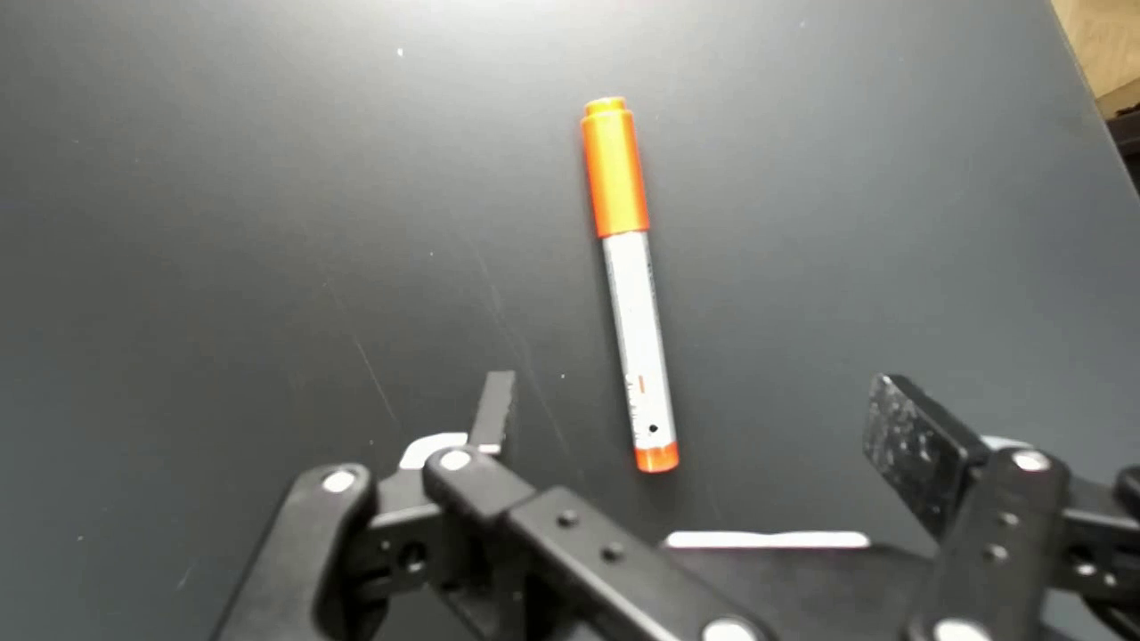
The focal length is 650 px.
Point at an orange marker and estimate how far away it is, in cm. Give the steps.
Pixel: (607, 123)
Opposite edges: (603, 98), (659, 471)
Span in pixels = √((659 − 603)² + (471 − 98)²) = 377 px
Real span ≈ 14.0 cm
Distance = focal length × real span / span in pixels = 650 × 14.0 / 377 = 24.1 cm
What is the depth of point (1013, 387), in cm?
25.9
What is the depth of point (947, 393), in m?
0.260
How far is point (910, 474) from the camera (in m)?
0.140
